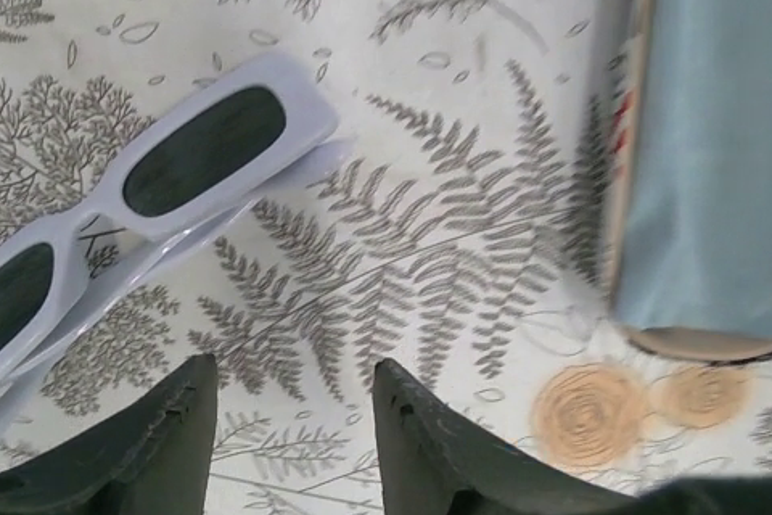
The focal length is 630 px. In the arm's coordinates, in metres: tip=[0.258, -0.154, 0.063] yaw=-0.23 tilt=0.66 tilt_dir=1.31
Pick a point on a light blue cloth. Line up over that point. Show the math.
Light blue cloth: at (751, 153)
Where the gripper would land: (291, 314)
Error right in the image ≈ 0.142 m
Error up in the image ≈ 0.053 m
Image right, in the arm's axes = (cos(yaw), sin(yaw)) = (cos(-0.23), sin(-0.23)) = (0.974, -0.228)
Image up, in the arm's axes = (-sin(yaw), cos(yaw)) = (0.228, 0.974)
Move = error right × image right + error up × image up = 0.142 × (0.974, -0.228) + 0.053 × (0.228, 0.974) = (0.150, 0.019) m
New position = tip + move = (0.258, -0.154) + (0.150, 0.019) = (0.408, -0.135) m
Distance to move = √(0.150² + 0.019²) = 0.151 m
Lined up before moving (within 0.02 m)? 0.151 ≥ 0.02, so no
